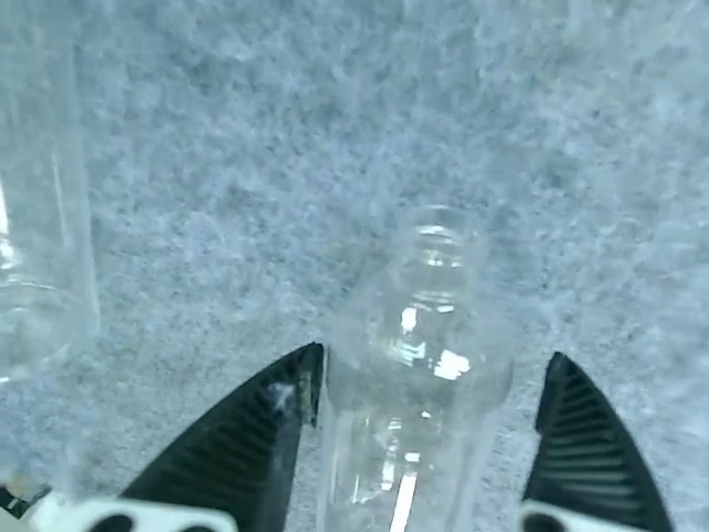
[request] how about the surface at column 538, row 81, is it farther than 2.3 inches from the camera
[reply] Yes
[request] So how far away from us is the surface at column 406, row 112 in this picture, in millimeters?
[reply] It's 107 millimeters away.
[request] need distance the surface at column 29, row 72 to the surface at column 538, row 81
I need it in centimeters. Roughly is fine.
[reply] Close to 11 centimeters.
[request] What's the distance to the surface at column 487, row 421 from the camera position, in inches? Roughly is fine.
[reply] 6 inches or so.
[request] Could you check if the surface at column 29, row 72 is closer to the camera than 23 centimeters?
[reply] Yes
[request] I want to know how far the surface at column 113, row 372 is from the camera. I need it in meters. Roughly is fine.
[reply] It's 0.16 meters away.
